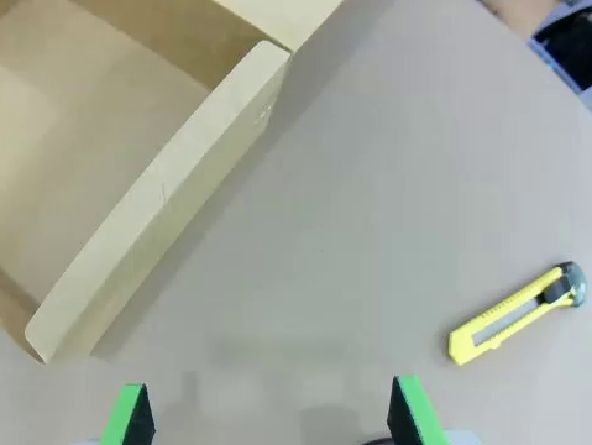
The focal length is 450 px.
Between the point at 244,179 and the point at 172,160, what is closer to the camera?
the point at 172,160

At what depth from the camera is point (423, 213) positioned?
299 millimetres

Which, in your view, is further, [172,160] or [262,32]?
[262,32]

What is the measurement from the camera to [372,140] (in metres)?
0.30

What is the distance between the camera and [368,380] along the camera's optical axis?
0.26 meters

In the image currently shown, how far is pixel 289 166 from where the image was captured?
28.6cm

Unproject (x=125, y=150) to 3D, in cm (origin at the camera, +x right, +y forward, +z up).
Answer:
(-10.6, 26.5, 4.7)

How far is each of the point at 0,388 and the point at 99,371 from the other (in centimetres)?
6.6

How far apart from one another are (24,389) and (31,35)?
0.811 feet

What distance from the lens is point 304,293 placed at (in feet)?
0.88

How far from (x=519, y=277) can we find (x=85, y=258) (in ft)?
0.95

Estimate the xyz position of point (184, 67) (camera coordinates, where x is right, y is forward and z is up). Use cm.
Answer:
(-7.2, 27.9, 10.4)

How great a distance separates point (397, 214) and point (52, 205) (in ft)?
0.73

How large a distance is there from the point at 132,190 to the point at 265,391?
0.14 metres

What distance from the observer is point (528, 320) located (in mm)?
290

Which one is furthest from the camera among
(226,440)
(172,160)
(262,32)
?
(226,440)

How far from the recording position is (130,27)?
274mm

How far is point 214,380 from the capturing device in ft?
0.80

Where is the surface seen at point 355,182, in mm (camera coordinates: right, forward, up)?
(39, 293, 27)

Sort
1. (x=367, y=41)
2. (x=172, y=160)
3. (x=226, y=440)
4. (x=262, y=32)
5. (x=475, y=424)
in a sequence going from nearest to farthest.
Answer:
1. (x=172, y=160)
2. (x=262, y=32)
3. (x=226, y=440)
4. (x=475, y=424)
5. (x=367, y=41)

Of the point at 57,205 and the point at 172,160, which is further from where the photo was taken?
the point at 57,205

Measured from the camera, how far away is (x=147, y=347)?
0.24m

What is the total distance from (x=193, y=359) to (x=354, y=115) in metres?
0.19
